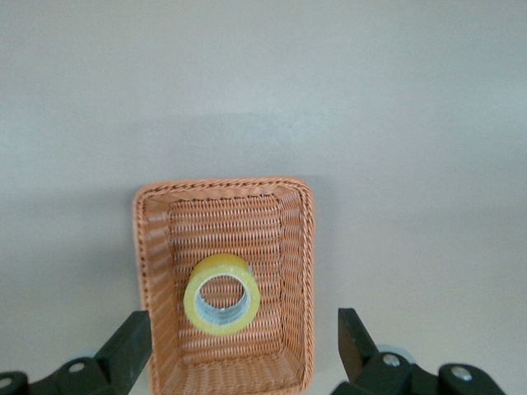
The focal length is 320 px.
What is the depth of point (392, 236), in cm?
52.8
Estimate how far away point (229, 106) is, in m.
0.467
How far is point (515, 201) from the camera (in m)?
0.543
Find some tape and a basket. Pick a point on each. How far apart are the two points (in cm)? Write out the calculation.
Tape: at (216, 321), depth ≈ 47.6 cm
Basket: at (258, 220), depth ≈ 49.5 cm
Gap in the image plane ≈ 16.3 cm
Depth gap = 49.5 - 47.6 = 1.9 cm
Distance = √(gap in the image plane² + depth gap²) = √(16.3² + 1.9²) = 16.4 cm
